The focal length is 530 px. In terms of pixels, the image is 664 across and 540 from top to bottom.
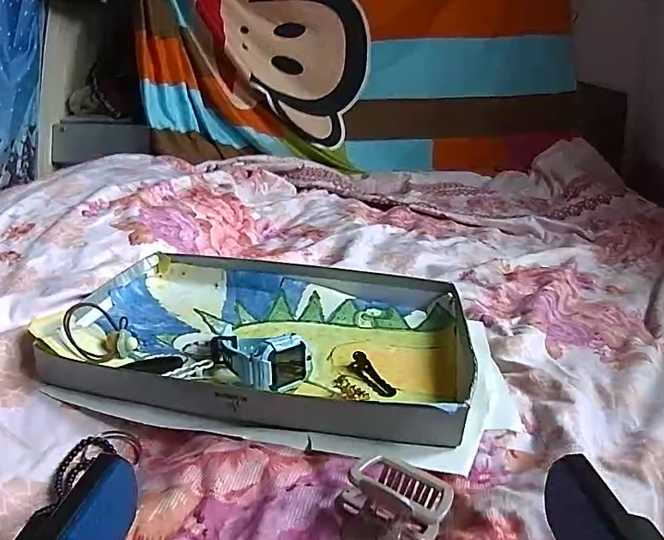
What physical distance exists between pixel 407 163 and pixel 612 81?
861mm

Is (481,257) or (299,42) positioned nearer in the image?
(481,257)

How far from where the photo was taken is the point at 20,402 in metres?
0.356

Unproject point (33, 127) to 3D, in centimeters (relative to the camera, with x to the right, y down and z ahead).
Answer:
(-92.2, -46.0, 141.4)

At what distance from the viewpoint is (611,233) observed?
1162 millimetres

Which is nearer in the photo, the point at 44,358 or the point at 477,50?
the point at 44,358

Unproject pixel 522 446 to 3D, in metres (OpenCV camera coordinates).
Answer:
(0.142, 0.130, 0.359)

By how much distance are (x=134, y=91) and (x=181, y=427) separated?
56.01 inches

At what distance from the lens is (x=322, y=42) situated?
166.0 centimetres

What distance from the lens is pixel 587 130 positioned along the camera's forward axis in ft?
5.522

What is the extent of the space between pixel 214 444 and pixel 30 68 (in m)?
1.343

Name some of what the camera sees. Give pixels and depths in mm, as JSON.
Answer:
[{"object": "tray", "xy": [245, 399], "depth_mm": 353}]

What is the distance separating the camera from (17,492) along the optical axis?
11.18 inches

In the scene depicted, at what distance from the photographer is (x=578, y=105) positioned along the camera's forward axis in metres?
1.602

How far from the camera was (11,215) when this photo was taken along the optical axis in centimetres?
62.1

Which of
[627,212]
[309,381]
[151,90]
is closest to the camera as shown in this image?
[309,381]

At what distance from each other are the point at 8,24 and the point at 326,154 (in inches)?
41.27

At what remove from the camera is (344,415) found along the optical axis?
0.347 metres
